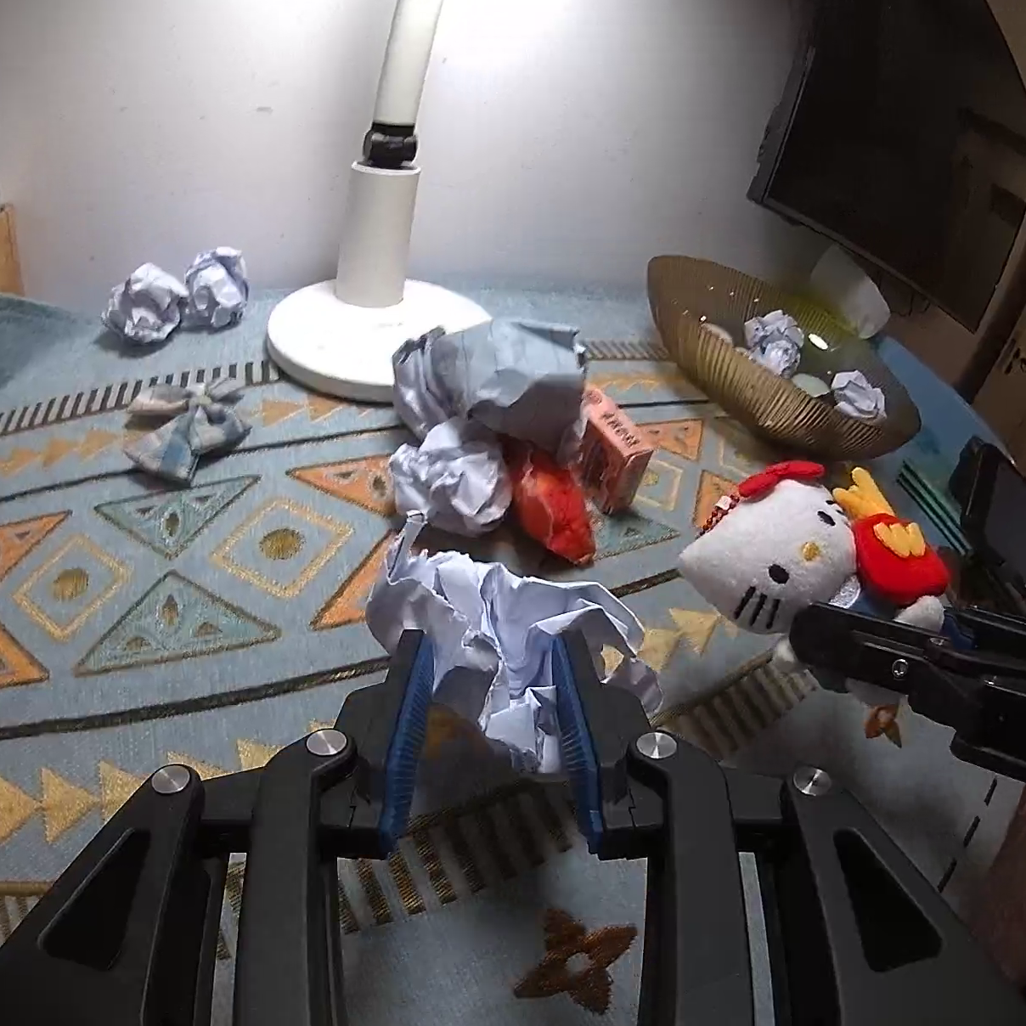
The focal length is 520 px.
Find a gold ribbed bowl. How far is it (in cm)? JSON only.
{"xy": [733, 369], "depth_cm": 29.8}
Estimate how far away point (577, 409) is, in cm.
21.1
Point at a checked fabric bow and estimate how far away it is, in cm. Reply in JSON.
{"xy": [189, 429], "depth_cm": 22.2}
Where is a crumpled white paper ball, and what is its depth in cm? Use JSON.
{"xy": [504, 624], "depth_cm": 13.2}
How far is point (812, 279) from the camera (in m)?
0.549
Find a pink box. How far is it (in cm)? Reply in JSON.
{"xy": [614, 446], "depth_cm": 24.0}
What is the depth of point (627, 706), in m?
0.091
